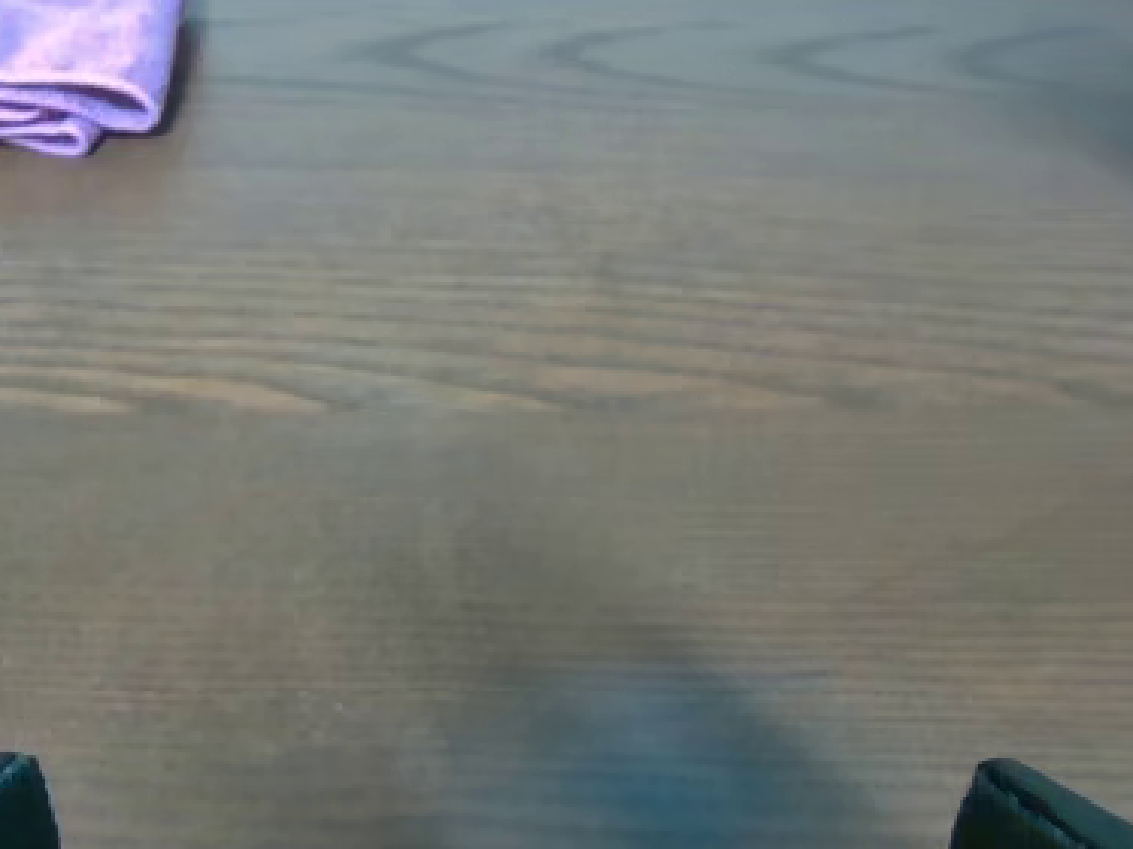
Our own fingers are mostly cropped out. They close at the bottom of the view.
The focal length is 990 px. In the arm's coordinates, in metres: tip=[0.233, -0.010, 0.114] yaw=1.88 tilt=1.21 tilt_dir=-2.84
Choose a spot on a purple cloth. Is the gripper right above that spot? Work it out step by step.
Purple cloth: at (13, 56)
Where the gripper would land: below the image
Offset right in the image ≈ -0.196 m
Offset up in the image ≈ 0.356 m
Image right, in the arm's axes = (cos(yaw), sin(yaw)) = (cos(1.88), sin(1.88)) = (-0.304, 0.953)
Image up, in the arm's axes = (-sin(yaw), cos(yaw)) = (-0.953, -0.304)
Move = offset right * image right + offset up * image up = -0.196 * (-0.304, 0.953) + 0.356 * (-0.953, -0.304) = (-0.280, -0.295) m
Goal = tip + move = (0.233, -0.010) + (-0.280, -0.295) = (-0.047, -0.305) m
Length of the move = sqrt((-0.280)^2 + (-0.295)^2) = 0.407 m
Lined up (within 0.02 m)? 0.407 >= 0.02, so no
